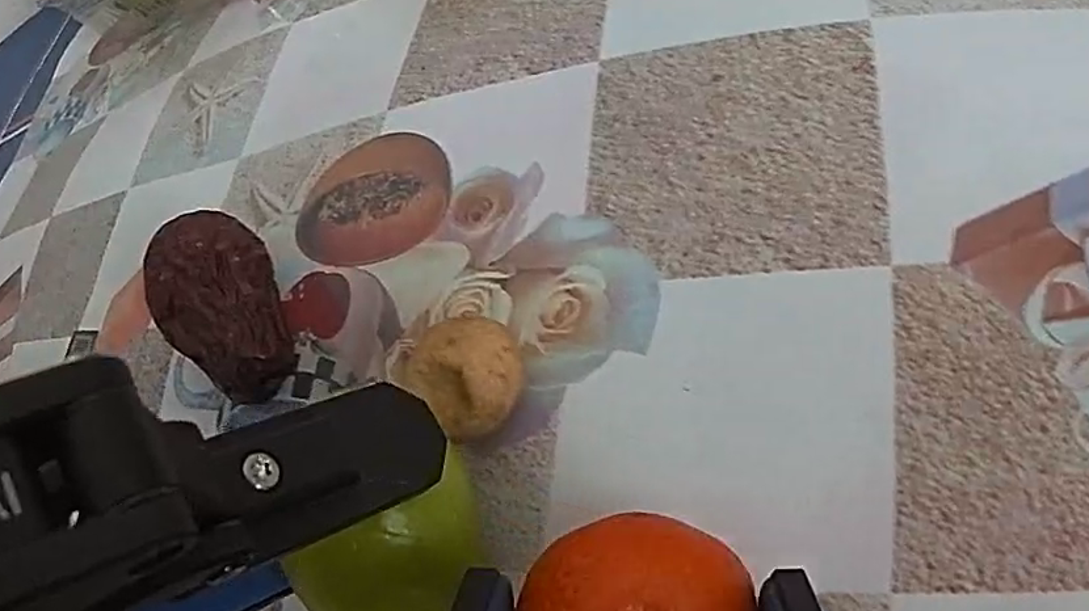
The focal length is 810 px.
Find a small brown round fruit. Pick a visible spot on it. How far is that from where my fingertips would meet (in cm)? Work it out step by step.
Where the fingertips would meet: pixel (633, 607), depth ≈ 12.9 cm
Small brown round fruit: pixel (467, 363), depth ≈ 15.1 cm
Ahead = object depth − fingertip depth = 15.1 − 12.9 = 2.2 cm
Right of the fingertips ≈ -3.1 cm
Down from the fingertips ≈ -4.1 cm
Distance = √(ahead² + right² + down²) = √(2.2² + (-3.1)² + (-4.1)²) = 5.6 cm
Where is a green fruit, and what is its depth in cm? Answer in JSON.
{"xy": [379, 582], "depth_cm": 13.1}
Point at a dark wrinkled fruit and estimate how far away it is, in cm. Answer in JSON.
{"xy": [211, 293], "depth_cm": 18.1}
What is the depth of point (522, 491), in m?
0.159
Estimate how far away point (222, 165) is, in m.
0.241
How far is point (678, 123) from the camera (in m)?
0.174
